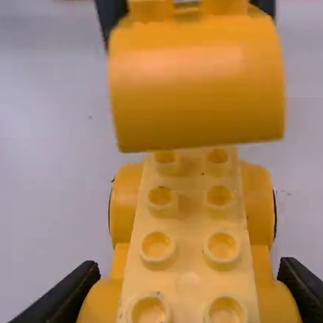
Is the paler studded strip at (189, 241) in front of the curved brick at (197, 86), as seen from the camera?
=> No.
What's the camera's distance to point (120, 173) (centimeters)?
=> 10.4 centimeters.
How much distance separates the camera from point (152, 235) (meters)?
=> 0.075 meters.
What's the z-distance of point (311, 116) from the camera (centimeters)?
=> 16.7 centimeters.
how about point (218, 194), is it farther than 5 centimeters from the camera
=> Yes.
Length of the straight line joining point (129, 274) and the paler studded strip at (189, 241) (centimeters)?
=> 1.7 centimeters.
